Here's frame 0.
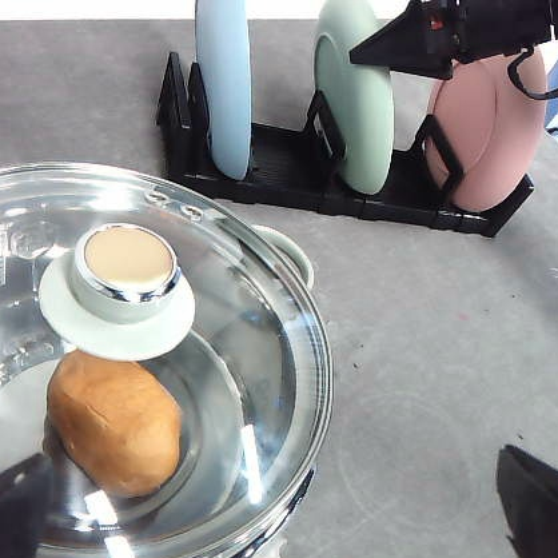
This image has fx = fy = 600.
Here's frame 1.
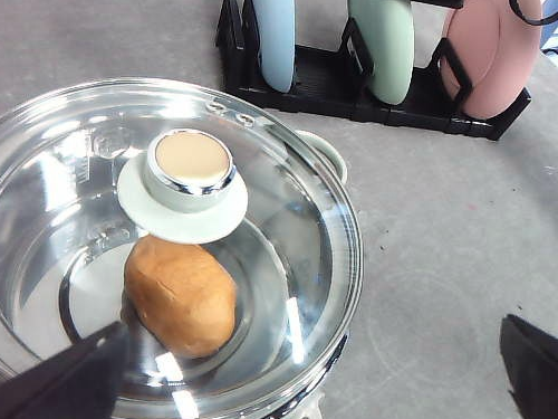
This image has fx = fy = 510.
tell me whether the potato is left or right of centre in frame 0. left
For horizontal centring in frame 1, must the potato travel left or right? right
